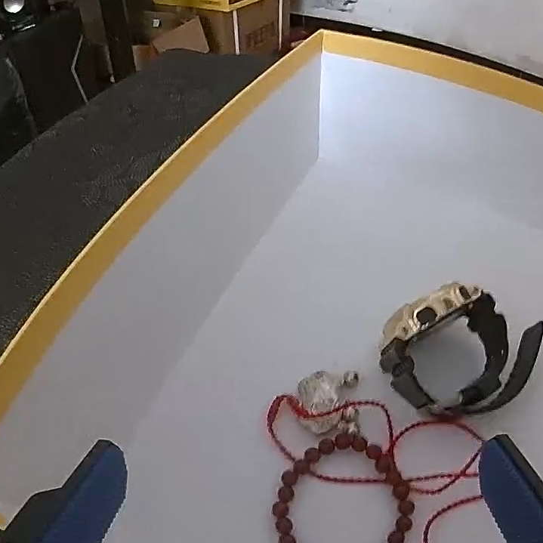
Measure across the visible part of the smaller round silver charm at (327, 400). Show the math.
Actual size ≈ 3.1 cm
Edge pixels: (327, 371), (327, 433)
Apparent size = 433 - 371 = 62 px
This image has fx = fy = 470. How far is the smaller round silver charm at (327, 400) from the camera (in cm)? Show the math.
Depth = focal length · actual size / apparent size = 470 · 3.1 / 62 = 23.5 cm
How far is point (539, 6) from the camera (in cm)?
105.2
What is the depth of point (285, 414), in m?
0.223
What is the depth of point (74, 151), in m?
0.357
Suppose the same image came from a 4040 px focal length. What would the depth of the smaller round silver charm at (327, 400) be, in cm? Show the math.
Depth = focal length · actual size / apparent size = 4040 · 3.1 / 62 = 202.0 cm
